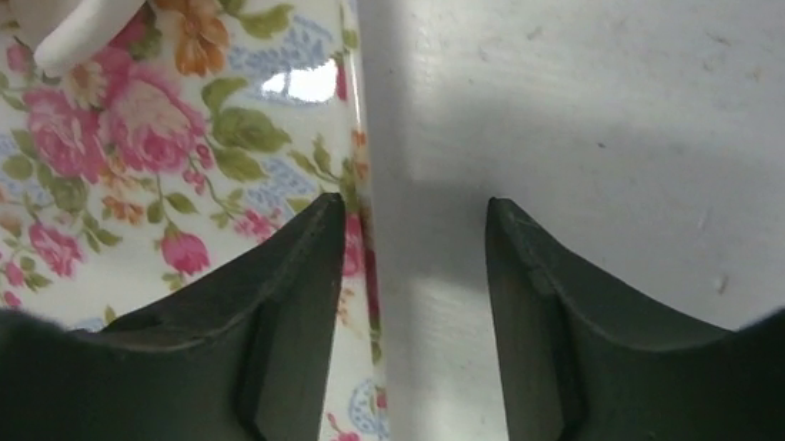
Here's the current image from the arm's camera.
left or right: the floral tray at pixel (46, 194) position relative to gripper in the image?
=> Left.
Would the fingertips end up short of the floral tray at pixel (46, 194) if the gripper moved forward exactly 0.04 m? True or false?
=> False.
